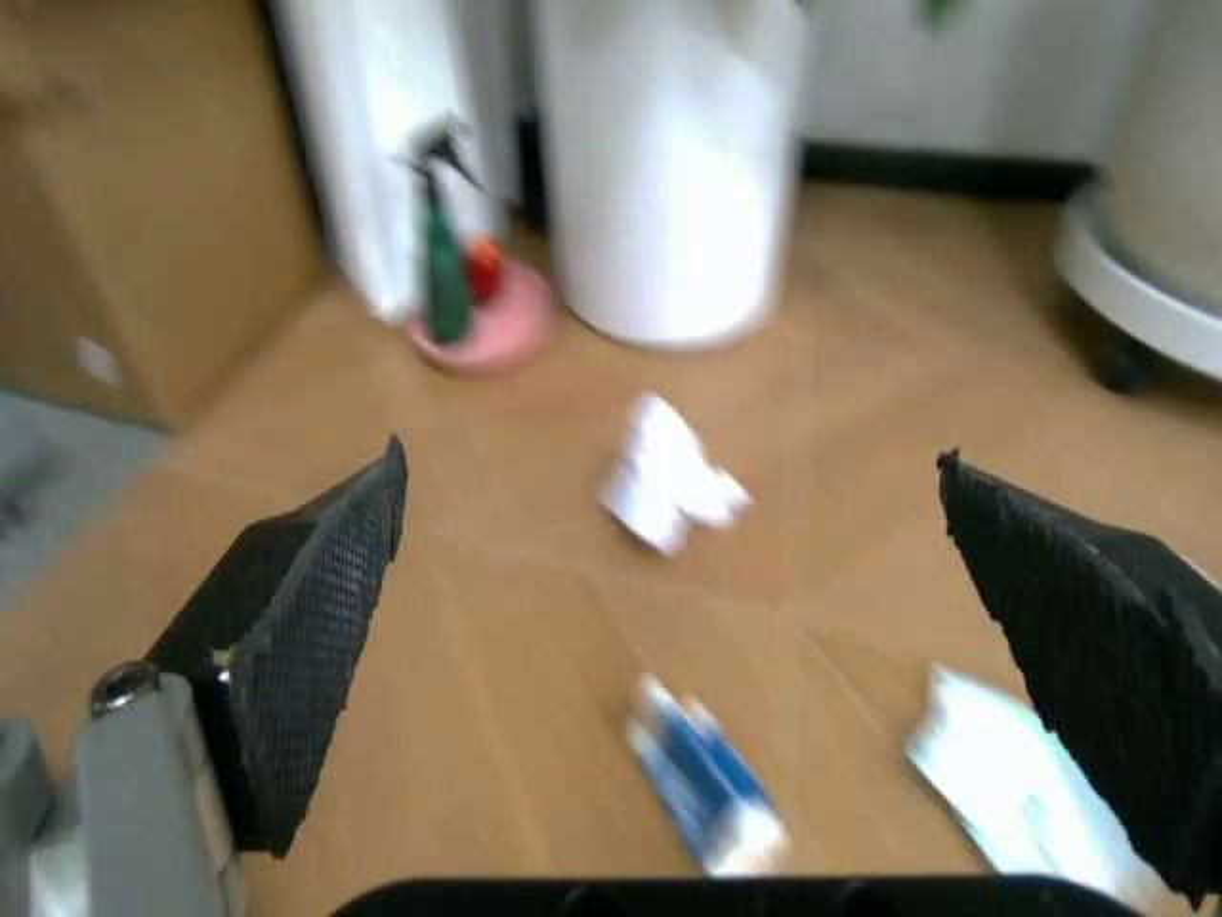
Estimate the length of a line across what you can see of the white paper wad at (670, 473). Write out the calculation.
True span: about 11.6 cm
Opposite edges: (618, 520), (701, 447)
Span in pixels = sqrt((701 - 618)^2 + (520 - 447)^2) = 111 px
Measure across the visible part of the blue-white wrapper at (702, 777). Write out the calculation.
True span: about 7.0 cm
Opposite edges: (663, 800), (739, 756)
Span in pixels = sqrt((739 - 663)^2 + (800 - 756)^2) = 88 px
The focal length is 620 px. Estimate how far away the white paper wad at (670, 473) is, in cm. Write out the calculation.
Depth = focal length * true span / span in pixels = 620 * 11.6 / 111 = 64.8 cm
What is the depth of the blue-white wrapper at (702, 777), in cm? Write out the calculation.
Depth = focal length * true span / span in pixels = 620 * 7.0 / 88 = 49.3 cm
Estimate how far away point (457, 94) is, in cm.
88.5
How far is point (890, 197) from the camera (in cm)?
116.8
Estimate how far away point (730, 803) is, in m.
0.468
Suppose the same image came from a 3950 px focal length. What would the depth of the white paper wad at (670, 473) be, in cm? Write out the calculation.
Depth = focal length * true span / span in pixels = 3950 * 11.6 / 111 = 412.8 cm
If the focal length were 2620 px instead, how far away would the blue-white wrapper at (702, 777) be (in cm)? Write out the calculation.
Depth = focal length * true span / span in pixels = 2620 * 7.0 / 88 = 208.4 cm
